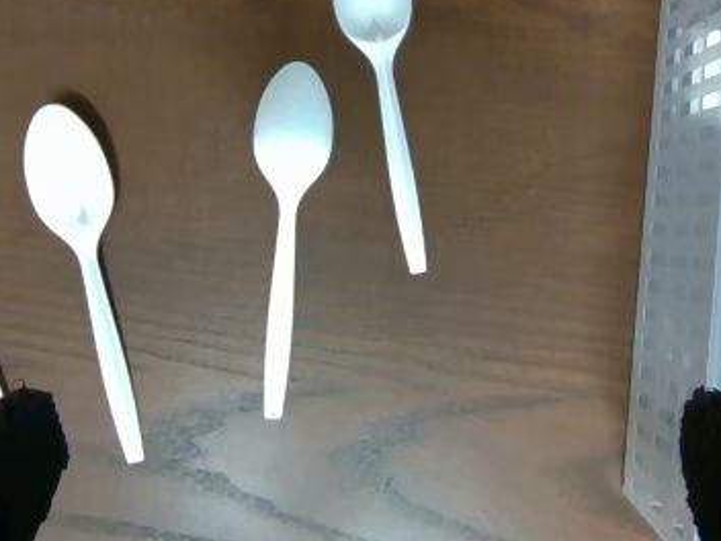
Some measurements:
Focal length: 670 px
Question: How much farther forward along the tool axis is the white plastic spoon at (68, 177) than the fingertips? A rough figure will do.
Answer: 21 centimetres

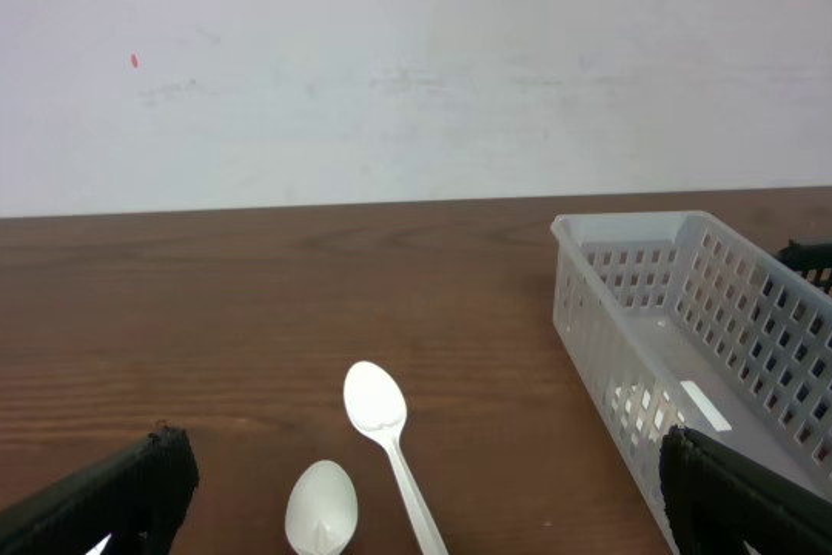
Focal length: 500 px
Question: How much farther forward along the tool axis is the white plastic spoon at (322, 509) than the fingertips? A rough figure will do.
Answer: 11 centimetres

